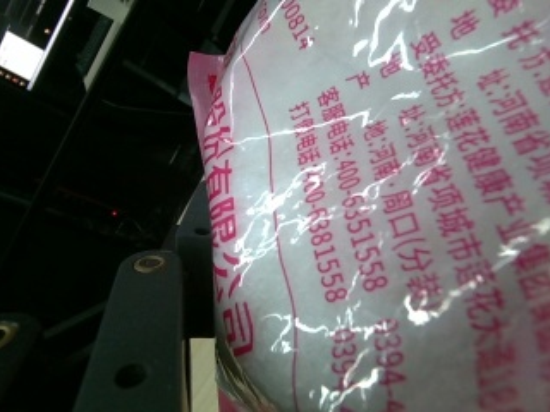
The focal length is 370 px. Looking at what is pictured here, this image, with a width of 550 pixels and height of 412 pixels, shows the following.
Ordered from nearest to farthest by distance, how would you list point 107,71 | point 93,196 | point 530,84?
point 530,84 → point 107,71 → point 93,196

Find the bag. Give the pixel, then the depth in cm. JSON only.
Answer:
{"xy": [425, 213], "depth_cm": 6.2}

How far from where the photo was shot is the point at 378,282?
0.062 metres

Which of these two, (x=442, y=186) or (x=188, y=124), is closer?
(x=442, y=186)

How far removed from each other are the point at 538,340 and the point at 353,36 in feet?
0.203

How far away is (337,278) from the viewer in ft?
0.213

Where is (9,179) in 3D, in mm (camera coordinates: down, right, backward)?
(-115, -1146, -1586)

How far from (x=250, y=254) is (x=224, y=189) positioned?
0.68 inches

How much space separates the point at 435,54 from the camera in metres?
0.068

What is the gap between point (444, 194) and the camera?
62mm

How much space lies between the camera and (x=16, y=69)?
137.9 cm

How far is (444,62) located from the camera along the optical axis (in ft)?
0.221

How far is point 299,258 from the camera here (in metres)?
0.069

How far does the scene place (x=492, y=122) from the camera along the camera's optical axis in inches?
2.44

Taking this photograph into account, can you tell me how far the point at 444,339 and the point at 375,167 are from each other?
0.031 m

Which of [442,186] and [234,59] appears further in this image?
[234,59]

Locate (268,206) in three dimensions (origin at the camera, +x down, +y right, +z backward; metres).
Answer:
(0.000, -0.001, -0.076)

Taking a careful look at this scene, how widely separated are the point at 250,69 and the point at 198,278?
0.168 feet
